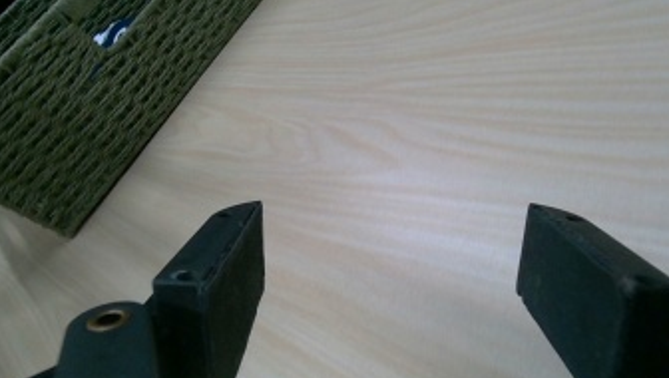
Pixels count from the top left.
The spot at (375, 203) and the basket at pixel (78, 88) sit about 285 millimetres from each other.
In this image, the depth of the basket at pixel (78, 88) is roughly 363 millimetres.
In camera coordinates, the spot at (429, 251) has a depth of 191 millimetres.
The spot at (387, 40) appears at a camera distance of 301 millimetres.
The estimated distance from the spot at (223, 20) to the spot at (654, 199) is 405 millimetres.
The distance between the lens and the spot at (375, 203) is 224 millimetres.
From the viewpoint of this photo, the spot at (174, 245) is 297 millimetres away.
